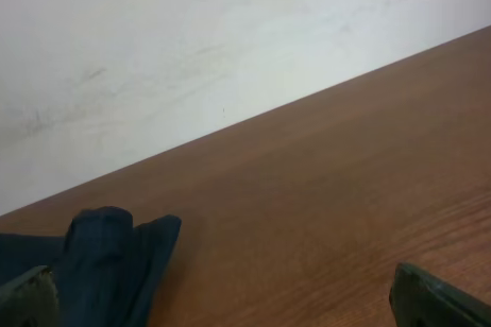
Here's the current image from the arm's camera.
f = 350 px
Question: For the navy cloth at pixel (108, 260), what's the left/right correction for the gripper?
Answer: That's 98 mm to the left.

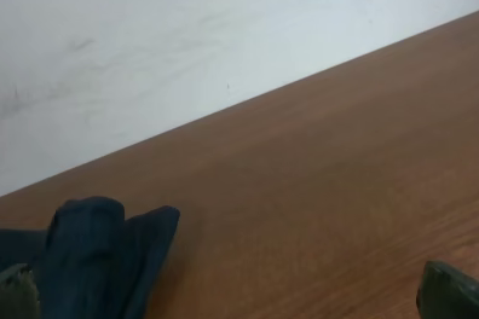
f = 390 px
Question: For the navy cloth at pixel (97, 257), what's the left/right correction for the gripper?
Answer: That's 98 mm to the left.

